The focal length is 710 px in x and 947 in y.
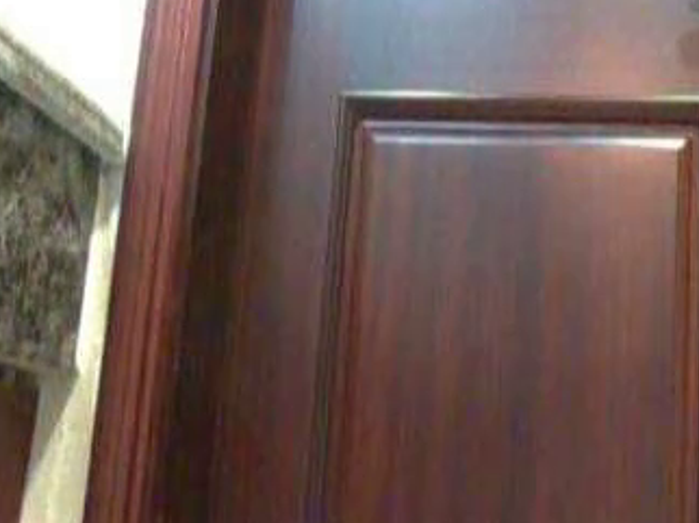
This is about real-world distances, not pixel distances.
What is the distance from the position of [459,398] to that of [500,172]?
202 millimetres

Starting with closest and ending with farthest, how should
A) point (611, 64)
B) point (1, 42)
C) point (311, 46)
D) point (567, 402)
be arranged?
point (1, 42)
point (567, 402)
point (611, 64)
point (311, 46)

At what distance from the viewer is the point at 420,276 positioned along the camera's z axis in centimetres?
80.6

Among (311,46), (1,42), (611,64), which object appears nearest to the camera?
(1,42)

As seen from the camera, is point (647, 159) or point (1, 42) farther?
point (647, 159)

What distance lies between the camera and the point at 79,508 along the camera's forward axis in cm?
75.6

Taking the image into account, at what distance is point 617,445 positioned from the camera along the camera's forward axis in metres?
0.704

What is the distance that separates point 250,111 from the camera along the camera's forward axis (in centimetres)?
89.5

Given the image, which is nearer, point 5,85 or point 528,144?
point 5,85

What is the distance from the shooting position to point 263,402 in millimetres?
827

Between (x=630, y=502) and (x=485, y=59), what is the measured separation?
41.9 centimetres

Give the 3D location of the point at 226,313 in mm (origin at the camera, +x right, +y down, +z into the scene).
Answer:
(-135, 46, 847)

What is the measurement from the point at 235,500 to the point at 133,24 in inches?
16.19

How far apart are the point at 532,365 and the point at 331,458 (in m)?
0.238

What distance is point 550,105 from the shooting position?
31.59 inches

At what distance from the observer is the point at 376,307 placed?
81.4 cm

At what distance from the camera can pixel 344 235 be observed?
33.18 inches

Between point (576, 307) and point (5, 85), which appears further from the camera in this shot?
point (576, 307)

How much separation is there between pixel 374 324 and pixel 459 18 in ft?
0.975

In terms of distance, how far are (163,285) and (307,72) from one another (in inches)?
10.68

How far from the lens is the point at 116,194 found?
80.8 centimetres

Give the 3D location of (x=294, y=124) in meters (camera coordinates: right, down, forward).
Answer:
(-0.061, -0.123, 0.889)

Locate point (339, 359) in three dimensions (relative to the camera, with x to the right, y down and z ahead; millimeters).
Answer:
(-7, 83, 813)
